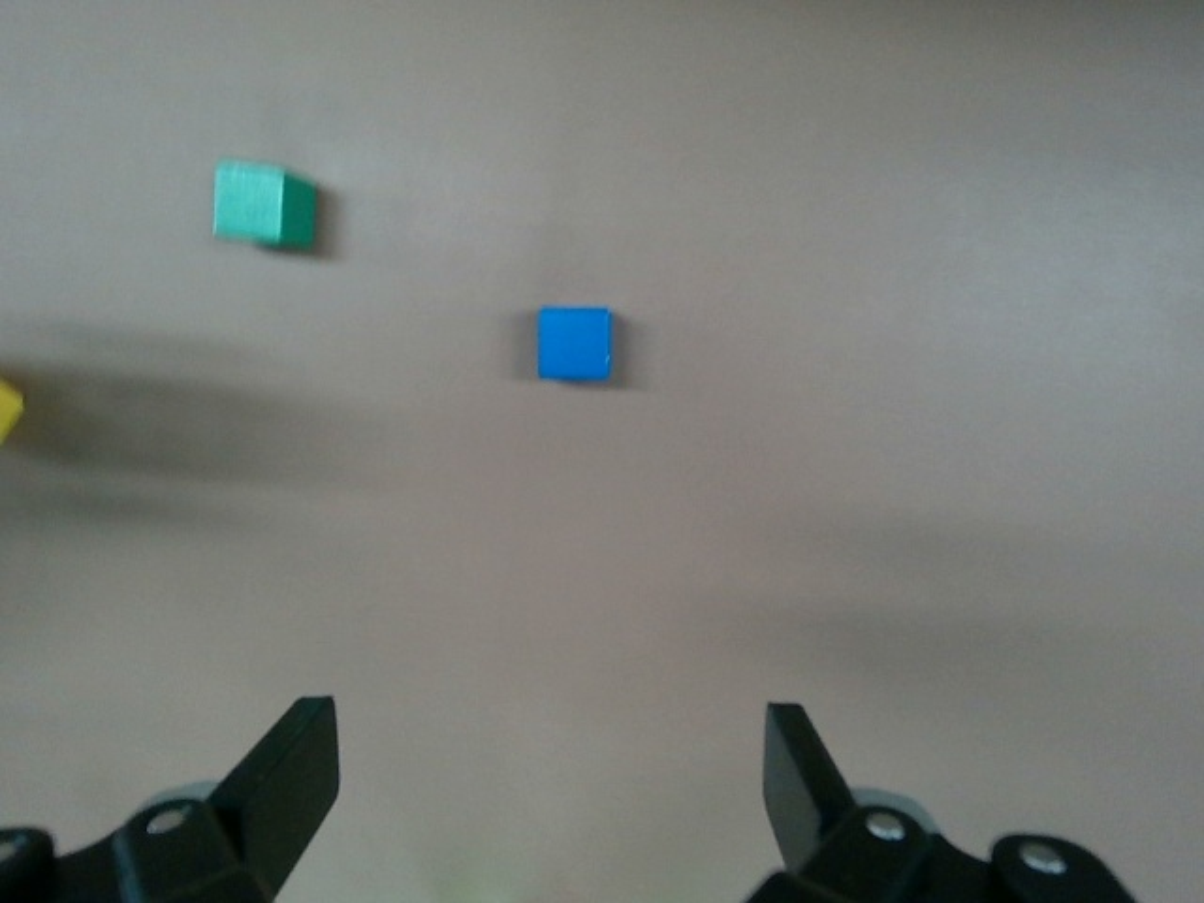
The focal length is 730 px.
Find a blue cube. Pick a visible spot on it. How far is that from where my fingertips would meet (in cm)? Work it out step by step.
Where the fingertips would meet: pixel (558, 719), depth ≈ 16.4 cm
Blue cube: pixel (574, 343), depth ≈ 51.4 cm
Forward = object depth - fingertip depth = 51.4 - 16.4 = 35.0 cm
Right of the fingertips ≈ -1.2 cm
Down from the fingertips ≈ -13.8 cm
Distance = sqrt(forward^2 + right^2 + down^2) = sqrt(35.0^2 + (-1.2)^2 + (-13.8)^2) = 37.6 cm
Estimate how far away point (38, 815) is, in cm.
64.2
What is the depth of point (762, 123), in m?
0.525
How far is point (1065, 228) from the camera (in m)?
0.529
